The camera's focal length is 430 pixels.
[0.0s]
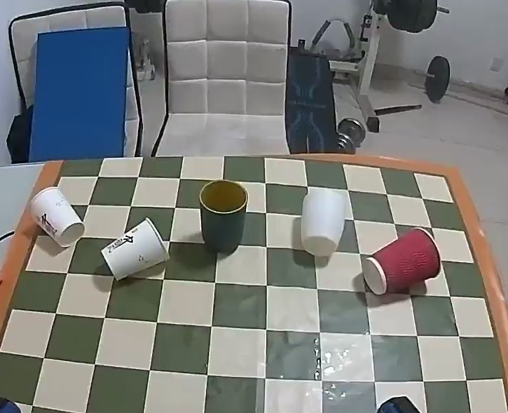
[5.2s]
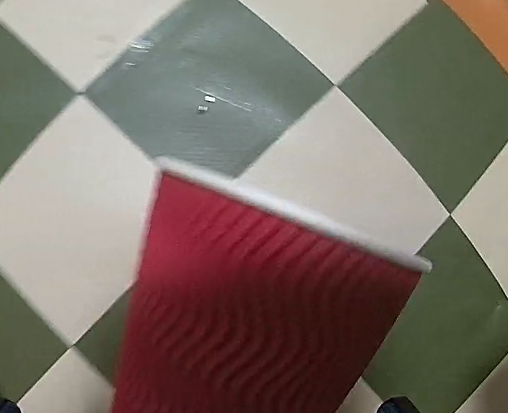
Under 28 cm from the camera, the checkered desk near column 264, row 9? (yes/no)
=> Yes.
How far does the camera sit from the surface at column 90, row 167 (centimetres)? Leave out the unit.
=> 17.9
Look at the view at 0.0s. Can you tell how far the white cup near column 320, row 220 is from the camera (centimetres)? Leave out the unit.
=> 69.5
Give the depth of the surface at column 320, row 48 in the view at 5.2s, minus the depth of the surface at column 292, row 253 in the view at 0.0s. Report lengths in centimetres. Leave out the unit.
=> -53.5
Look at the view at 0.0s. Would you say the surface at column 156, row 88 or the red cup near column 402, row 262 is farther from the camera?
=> surface at column 156, row 88
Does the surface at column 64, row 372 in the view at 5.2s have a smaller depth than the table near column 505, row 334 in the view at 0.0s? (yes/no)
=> Yes.
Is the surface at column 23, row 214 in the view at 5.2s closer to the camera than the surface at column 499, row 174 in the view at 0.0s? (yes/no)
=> Yes.
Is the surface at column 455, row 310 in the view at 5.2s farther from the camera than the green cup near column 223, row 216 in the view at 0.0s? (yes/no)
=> No.
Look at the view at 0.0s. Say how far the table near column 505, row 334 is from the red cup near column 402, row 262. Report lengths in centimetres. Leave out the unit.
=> 24.6
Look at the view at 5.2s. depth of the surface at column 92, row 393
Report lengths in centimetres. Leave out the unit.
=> 17.2
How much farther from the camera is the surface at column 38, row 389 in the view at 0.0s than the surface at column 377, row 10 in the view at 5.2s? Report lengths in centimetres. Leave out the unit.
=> 32.8
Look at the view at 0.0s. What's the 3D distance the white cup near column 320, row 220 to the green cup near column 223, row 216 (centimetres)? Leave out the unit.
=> 16.3
